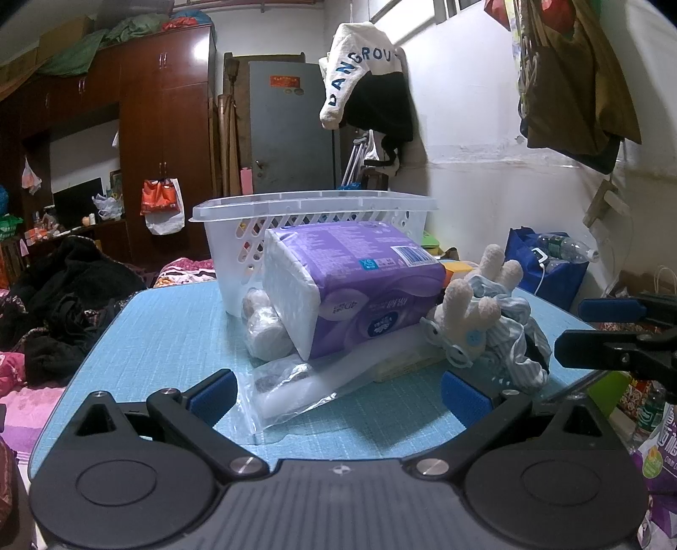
> What distance is the grey door seen at x=291, y=127 from the camera at? Round it.
2.5 metres
> How far does the spot at pixel x=180, y=98 lie from the point of view of this shot? Round it.
1.8 metres
> Identify the one closer to the camera: the spot at pixel x=554, y=116 or the spot at pixel x=251, y=114.
the spot at pixel x=554, y=116
> Of the spot at pixel x=100, y=279 and the spot at pixel x=301, y=97, which sits deeper in the scene?
the spot at pixel x=301, y=97
> depth from camera for the spot at pixel x=400, y=111
Round it.
1.3 metres
> How far away from the viewer does the spot at pixel x=253, y=273 sit? Round it.
0.3 metres
> What's the spatial distance between the grey door seen at x=291, y=127 and the spot at pixel x=554, y=116? Round it.
2.5 metres
> Straight-line distance, the spot at pixel x=251, y=114 to the spot at pixel x=253, y=273? Round it.
2.6 metres
